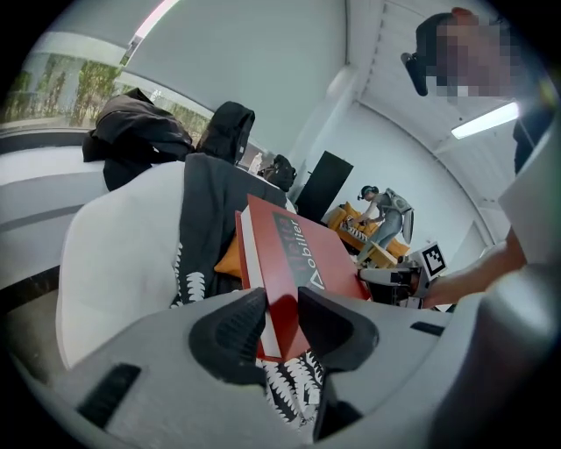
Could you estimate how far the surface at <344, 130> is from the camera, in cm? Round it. 219 cm
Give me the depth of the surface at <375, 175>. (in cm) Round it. 219 cm
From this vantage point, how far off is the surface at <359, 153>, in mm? 2209 mm
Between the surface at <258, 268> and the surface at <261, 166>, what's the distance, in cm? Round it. 141 cm
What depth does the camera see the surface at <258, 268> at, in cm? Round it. 12 cm
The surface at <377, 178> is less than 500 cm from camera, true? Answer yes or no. Yes
